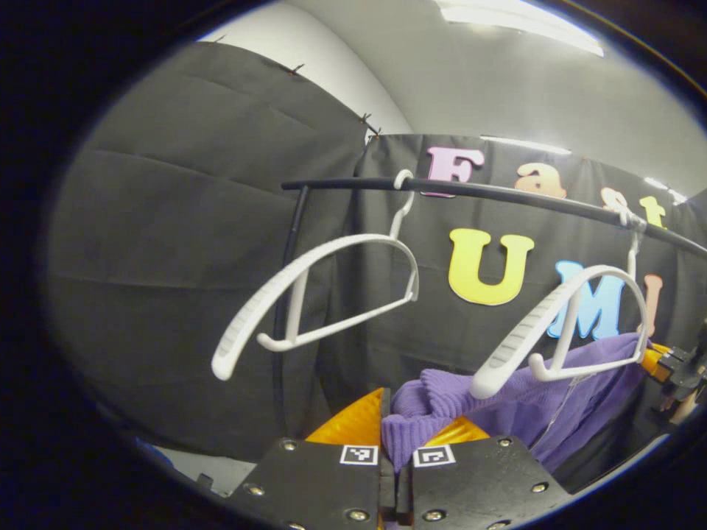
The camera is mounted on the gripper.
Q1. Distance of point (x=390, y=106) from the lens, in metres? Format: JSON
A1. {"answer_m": 1.726}

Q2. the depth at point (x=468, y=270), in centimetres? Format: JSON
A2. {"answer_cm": 77.3}

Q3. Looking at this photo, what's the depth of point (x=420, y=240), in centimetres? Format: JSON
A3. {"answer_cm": 89.5}

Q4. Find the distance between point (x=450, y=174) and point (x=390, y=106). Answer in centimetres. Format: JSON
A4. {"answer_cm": 149.6}

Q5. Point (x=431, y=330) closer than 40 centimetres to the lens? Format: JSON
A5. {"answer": false}

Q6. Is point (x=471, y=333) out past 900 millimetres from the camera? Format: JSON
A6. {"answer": false}

